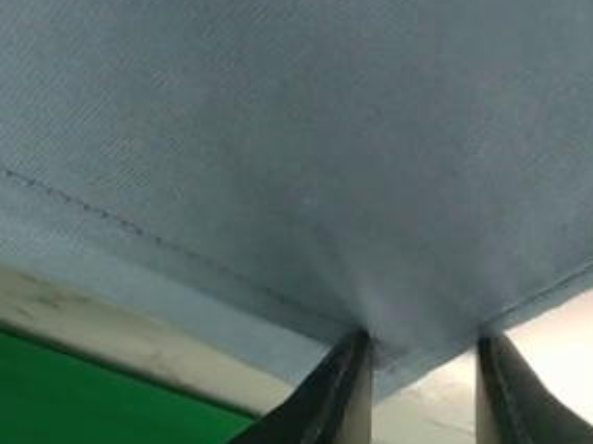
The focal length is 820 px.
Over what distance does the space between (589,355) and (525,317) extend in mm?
25

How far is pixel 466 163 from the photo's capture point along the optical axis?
0.104 m

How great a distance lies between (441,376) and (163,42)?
0.093 metres

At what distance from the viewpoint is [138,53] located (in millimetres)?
100

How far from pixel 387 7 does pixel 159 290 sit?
0.073 meters

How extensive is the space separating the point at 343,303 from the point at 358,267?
0.039ft

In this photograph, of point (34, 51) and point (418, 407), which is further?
point (418, 407)

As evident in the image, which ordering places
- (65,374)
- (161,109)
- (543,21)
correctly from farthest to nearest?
(65,374)
(161,109)
(543,21)

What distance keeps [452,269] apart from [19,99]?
64 mm

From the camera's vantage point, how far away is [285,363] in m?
0.160

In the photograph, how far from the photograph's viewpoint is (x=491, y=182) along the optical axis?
106mm

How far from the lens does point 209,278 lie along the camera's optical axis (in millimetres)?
137

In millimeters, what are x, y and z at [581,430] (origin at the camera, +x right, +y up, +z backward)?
(33, -25, -92)

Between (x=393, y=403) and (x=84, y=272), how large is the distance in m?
0.071

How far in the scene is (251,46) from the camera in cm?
9.6

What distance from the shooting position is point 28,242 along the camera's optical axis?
0.440 ft

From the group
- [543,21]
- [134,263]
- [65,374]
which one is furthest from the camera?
[65,374]

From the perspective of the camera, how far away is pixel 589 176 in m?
0.100

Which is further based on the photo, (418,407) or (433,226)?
(418,407)

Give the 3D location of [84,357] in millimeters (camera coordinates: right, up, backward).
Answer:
(-42, -28, -175)

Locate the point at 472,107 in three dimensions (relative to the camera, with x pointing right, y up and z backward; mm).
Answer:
(21, 14, -97)

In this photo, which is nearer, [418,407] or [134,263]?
[134,263]

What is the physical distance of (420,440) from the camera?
18.6cm
